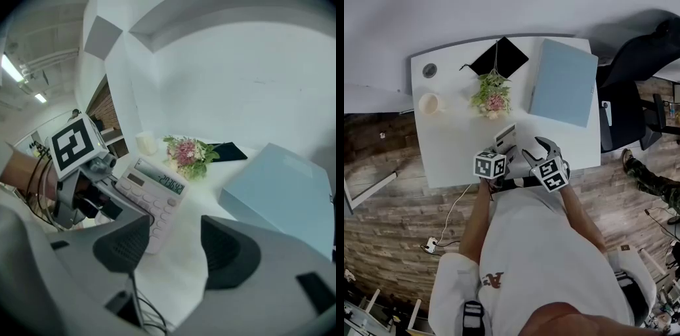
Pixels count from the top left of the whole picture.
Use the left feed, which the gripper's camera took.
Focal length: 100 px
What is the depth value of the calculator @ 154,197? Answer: 14.0 cm.
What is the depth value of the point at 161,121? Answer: 68.5 cm.
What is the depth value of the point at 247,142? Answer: 38.6 cm.
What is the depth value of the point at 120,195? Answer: 12.6 cm.
